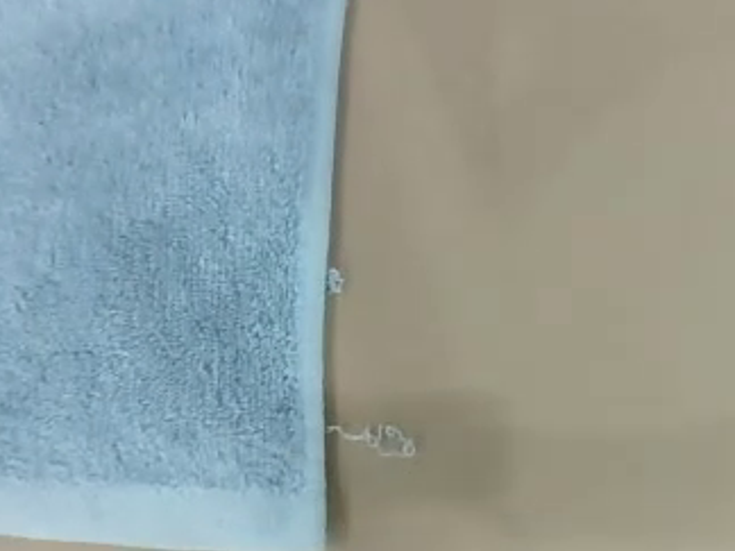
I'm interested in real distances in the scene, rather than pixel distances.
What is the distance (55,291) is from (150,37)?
0.071 meters

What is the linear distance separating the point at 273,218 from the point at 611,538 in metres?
0.127

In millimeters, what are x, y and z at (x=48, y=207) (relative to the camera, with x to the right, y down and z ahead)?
(-85, -20, 209)

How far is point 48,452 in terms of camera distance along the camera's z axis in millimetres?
217

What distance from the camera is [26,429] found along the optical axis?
21.6 cm

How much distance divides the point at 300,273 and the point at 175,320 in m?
0.035

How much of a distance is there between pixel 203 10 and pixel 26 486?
14.0cm

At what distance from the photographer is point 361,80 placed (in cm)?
20.4

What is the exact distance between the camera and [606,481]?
21.3cm

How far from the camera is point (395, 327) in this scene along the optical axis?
21.1cm

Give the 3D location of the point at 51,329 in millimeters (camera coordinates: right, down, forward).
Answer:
(-86, 13, 213)

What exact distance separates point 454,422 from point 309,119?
0.087 m

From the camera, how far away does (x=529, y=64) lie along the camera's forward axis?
7.94 inches

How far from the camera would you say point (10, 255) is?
21.1cm

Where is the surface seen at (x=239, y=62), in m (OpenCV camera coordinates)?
(-0.033, -0.054, 0.204)

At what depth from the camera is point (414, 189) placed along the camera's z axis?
0.679ft

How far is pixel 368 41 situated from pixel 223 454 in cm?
11.4

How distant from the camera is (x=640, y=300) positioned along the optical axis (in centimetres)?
20.7
